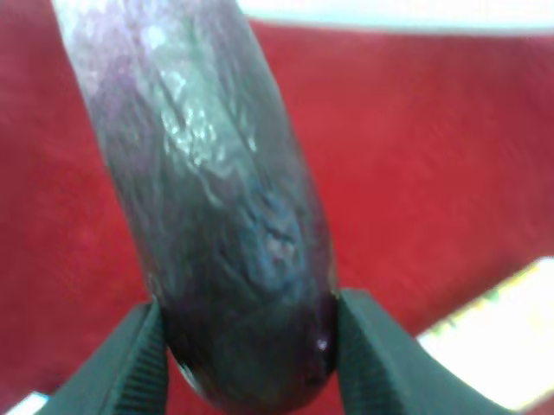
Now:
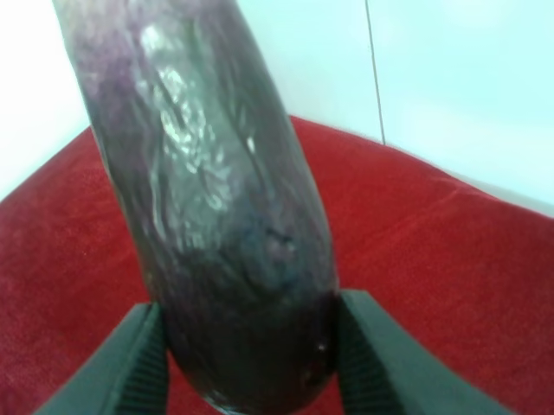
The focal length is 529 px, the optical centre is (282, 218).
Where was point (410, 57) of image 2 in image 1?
out of view
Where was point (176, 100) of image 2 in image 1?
moved
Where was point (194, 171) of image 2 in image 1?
moved
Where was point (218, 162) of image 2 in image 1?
moved
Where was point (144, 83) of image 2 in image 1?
moved
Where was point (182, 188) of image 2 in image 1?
moved
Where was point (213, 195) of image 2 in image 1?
moved
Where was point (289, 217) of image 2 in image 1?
moved
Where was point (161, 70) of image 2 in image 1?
moved
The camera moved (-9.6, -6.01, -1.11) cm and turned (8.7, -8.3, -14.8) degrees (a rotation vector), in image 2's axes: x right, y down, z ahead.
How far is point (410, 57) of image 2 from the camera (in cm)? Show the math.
Match in image 1: out of view, so can't triangulate
Depth by eye ≈ 44.7 cm
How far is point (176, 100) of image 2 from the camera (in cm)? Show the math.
Match in image 1: it moved, so can't triangulate
Depth by eye ≈ 9.0 cm
